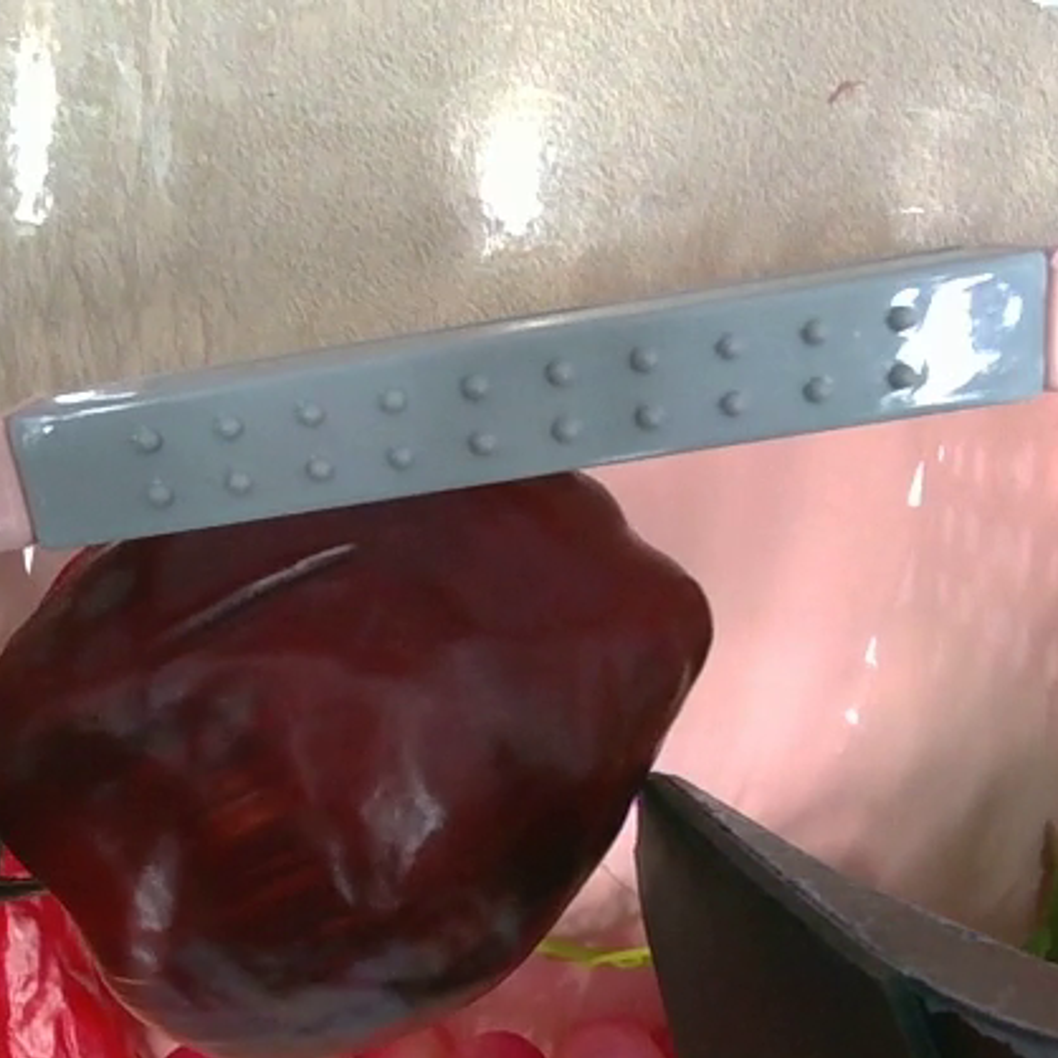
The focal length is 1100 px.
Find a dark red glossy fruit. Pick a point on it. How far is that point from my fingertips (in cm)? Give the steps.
Where the fingertips would meet: pixel (314, 793), depth ≈ 14.8 cm
Dark red glossy fruit: pixel (320, 720), depth ≈ 10.5 cm
Forward = object depth - fingertip depth = 10.5 - 14.8 = -4.3 cm
Right of the fingertips ≈ 0.3 cm
Down from the fingertips ≈ -1.4 cm
Total distance = sqrt(forward^2 + right^2 + down^2) = sqrt((-4.3)^2 + 0.3^2 + (-1.4)^2) = 4.5 cm
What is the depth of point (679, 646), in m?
0.120
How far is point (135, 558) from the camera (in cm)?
11.3
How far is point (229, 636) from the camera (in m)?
0.107
